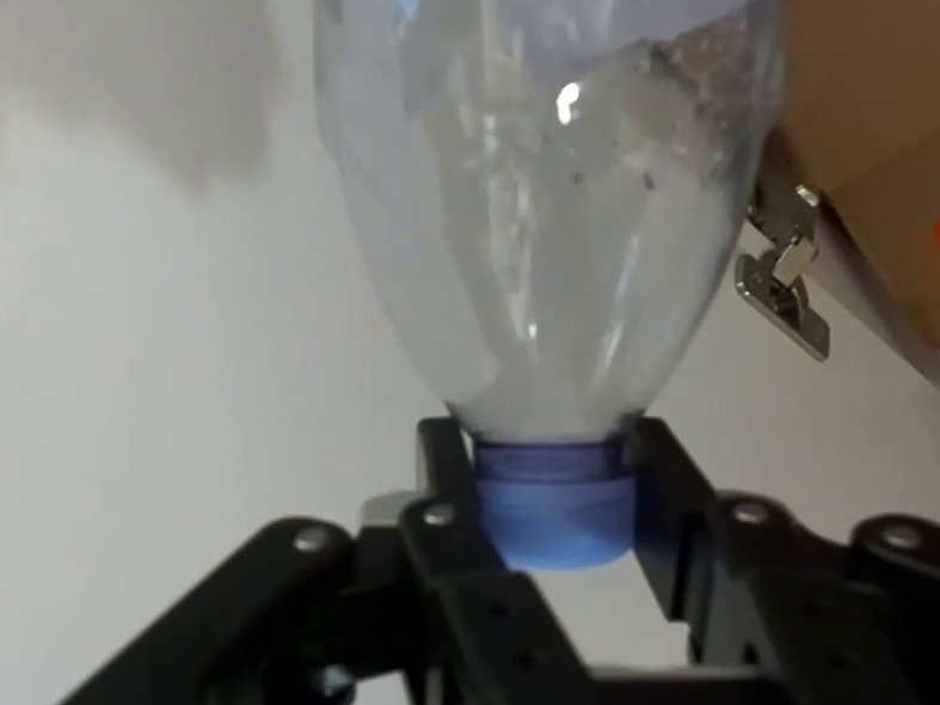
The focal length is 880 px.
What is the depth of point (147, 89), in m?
0.238
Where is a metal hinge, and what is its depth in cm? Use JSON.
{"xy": [782, 209], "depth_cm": 39.7}
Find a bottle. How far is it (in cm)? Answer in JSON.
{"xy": [554, 251], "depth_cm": 15.3}
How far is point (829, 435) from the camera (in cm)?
37.8
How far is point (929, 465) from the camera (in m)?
0.428
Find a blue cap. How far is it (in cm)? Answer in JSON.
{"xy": [554, 486], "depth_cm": 15.4}
